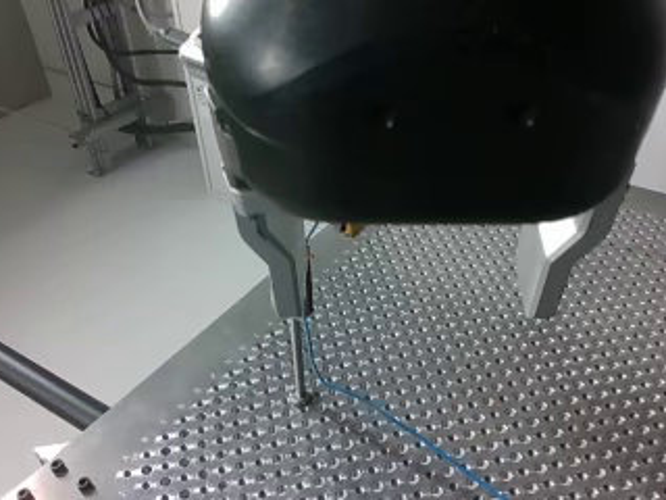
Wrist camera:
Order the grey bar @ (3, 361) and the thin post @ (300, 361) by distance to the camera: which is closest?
The thin post is nearer the lens.
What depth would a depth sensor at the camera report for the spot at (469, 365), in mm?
Roughly 572mm.
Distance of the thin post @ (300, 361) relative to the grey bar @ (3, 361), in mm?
My estimate is 317mm.
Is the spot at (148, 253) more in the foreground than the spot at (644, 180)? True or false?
False
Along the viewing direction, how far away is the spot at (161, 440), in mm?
518mm from the camera.
